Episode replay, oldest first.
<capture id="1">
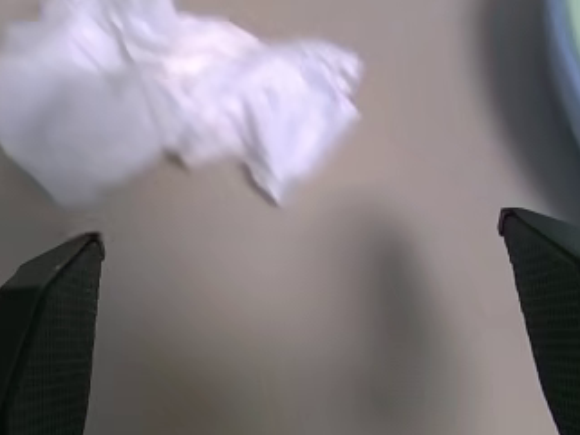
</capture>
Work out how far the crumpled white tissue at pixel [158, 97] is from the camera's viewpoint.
Close to 0.158 meters.
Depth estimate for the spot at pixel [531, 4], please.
It's 0.211 meters away.
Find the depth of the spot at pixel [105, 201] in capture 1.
Around 0.157 meters.
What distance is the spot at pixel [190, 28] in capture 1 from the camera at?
Its depth is about 0.167 meters.
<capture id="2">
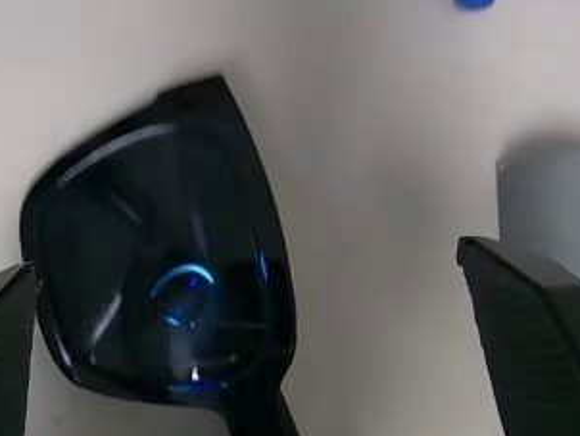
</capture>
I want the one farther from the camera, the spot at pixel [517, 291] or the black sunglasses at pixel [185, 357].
Looks like the black sunglasses at pixel [185, 357].
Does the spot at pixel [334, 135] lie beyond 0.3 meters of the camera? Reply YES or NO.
NO
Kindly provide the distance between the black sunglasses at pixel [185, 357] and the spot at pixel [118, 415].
Roughly 0.021 meters in a straight line.
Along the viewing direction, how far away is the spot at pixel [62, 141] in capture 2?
Looks like 0.170 meters.
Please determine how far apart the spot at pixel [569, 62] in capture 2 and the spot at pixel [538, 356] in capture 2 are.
About 0.157 meters apart.
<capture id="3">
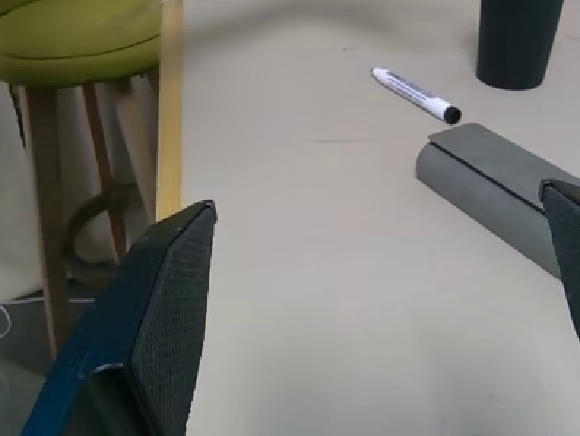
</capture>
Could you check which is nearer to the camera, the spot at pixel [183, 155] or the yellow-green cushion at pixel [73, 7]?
I'd say the spot at pixel [183, 155].
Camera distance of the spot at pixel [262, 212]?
Close to 0.367 meters.
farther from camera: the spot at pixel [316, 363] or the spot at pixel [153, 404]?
Probably the spot at pixel [316, 363].
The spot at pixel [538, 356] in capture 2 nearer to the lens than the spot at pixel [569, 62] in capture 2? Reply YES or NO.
YES
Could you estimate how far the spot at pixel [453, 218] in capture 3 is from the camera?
Estimated at 0.352 meters.
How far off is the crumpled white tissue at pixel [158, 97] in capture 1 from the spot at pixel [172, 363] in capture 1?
Just about 0.059 meters.
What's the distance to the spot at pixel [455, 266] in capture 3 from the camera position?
The depth is 0.317 meters.
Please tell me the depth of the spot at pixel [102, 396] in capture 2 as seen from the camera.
Somewhere near 0.163 meters.
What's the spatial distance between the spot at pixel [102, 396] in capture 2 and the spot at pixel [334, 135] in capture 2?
Around 0.089 meters.
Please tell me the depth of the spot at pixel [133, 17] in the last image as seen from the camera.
Looks like 0.860 meters.
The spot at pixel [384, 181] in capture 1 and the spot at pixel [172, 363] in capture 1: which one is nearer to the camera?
The spot at pixel [172, 363] in capture 1 is the nearer one.
